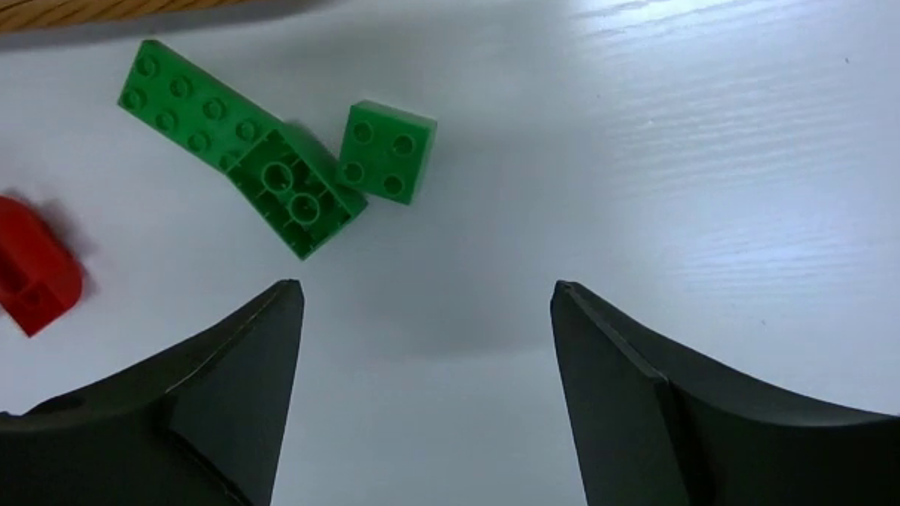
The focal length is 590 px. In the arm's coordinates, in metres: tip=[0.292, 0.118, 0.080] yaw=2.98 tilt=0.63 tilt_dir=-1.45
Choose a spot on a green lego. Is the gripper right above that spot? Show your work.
Green lego: pixel (387, 141)
Where the gripper would land: (474, 203)
Offset right in the picture ≈ -0.030 m
Offset up in the picture ≈ 0.028 m
Picture right, in the arm's axes = (cos(yaw), sin(yaw)) = (cos(2.98), sin(2.98)) = (-0.987, 0.161)
Picture up, in the arm's axes = (-sin(yaw), cos(yaw)) = (-0.161, -0.987)
Move = offset right × picture right + offset up × picture up = -0.030 × (-0.987, 0.161) + 0.028 × (-0.161, -0.987) = (0.025, -0.032) m
New position = tip + move = (0.292, 0.118) + (0.025, -0.032) = (0.317, 0.086) m
Length of the move = √(0.025² + (-0.032)²) = 0.041 m
Lined up (within 0.02 m)? 0.041 ≥ 0.02, so no
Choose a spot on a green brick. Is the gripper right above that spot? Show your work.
Green brick: pixel (285, 174)
Where the gripper would land: (474, 203)
Offset right in the picture ≈ -0.074 m
Offset up in the picture ≈ 0.012 m
Picture right, in the arm's axes = (cos(yaw), sin(yaw)) = (cos(2.98), sin(2.98)) = (-0.987, 0.161)
Picture up, in the arm's axes = (-sin(yaw), cos(yaw)) = (-0.161, -0.987)
Move = offset right × picture right + offset up × picture up = -0.074 × (-0.987, 0.161) + 0.012 × (-0.161, -0.987) = (0.071, -0.024) m
New position = tip + move = (0.292, 0.118) + (0.071, -0.024) = (0.363, 0.094) m
Length of the move = √(0.071² + (-0.024)²) = 0.075 m
Lined up (within 0.02 m)? 0.075 ≥ 0.02, so no
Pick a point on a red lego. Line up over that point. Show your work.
Red lego: pixel (8, 260)
Where the gripper would land: (474, 203)
Offset right in the picture ≈ -0.186 m
Offset up in the picture ≈ -0.021 m
Picture right, in the arm's axes = (cos(yaw), sin(yaw)) = (cos(2.98), sin(2.98)) = (-0.987, 0.161)
Picture up, in the arm's axes = (-sin(yaw), cos(yaw)) = (-0.161, -0.987)
Move = offset right × picture right + offset up × picture up = -0.186 × (-0.987, 0.161) + (-0.021) × (-0.161, -0.987) = (0.187, -0.009) m
New position = tip + move = (0.292, 0.118) + (0.187, -0.009) = (0.479, 0.109) m
Length of the move = √(0.187² + (-0.009)²) = 0.187 m
Lined up to begin with (within 0.02 m)? 0.187 ≥ 0.02, so no
